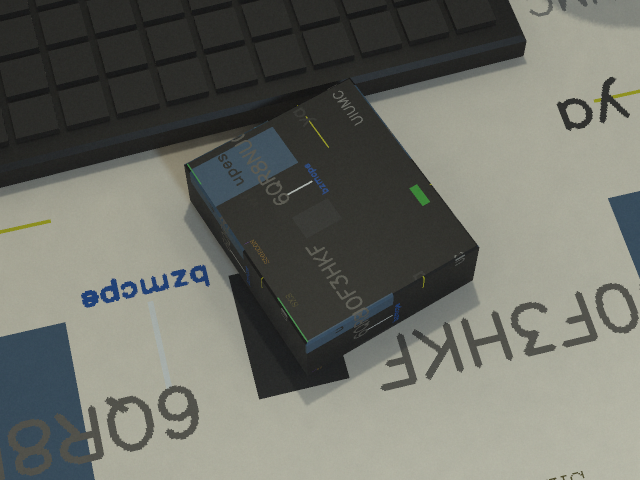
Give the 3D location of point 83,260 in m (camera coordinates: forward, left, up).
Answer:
(0.525, 0.086, -0.007)

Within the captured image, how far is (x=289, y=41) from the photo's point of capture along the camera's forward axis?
549mm

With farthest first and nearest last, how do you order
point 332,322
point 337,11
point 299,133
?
point 337,11
point 299,133
point 332,322

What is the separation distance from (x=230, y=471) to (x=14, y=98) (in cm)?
16.5

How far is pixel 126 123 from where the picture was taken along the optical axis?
53.6 cm

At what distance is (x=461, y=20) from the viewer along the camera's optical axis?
553 millimetres

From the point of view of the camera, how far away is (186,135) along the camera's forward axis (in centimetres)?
54.3

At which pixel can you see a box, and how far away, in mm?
(330, 224), 500 mm

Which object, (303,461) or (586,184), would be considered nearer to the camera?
(303,461)

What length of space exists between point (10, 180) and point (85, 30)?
0.07m

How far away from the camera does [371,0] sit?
0.56 m

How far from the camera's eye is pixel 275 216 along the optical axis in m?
0.50

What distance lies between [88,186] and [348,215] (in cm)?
10.4

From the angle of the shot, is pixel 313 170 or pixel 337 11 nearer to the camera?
pixel 313 170

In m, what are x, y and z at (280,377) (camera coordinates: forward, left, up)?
(0.503, 0.014, -0.048)

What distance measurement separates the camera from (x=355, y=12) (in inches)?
21.86

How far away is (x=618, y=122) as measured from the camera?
0.55 m

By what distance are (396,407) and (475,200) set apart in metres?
0.09
